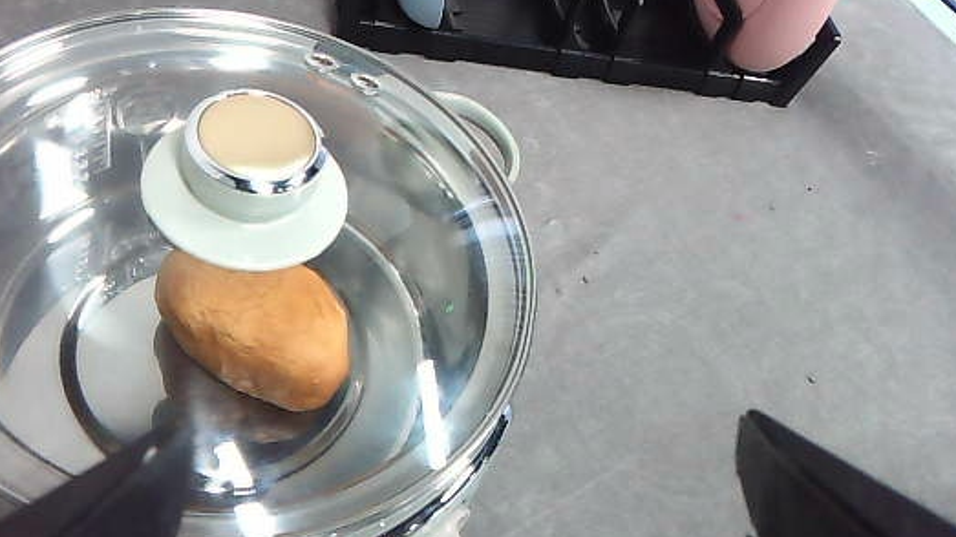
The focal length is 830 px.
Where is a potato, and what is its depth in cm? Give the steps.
Pixel: (267, 331)
Opposite edges: (166, 322), (347, 344)
Apparent span = √((347 - 166)² + (344 - 322)²) = 182 px
True span ≈ 7.7 cm
Distance = focal length · true span / apparent span = 830 · 7.7 / 182 = 35.1 cm
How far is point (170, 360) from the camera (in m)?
0.389
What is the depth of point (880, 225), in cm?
69.4
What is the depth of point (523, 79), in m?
0.664
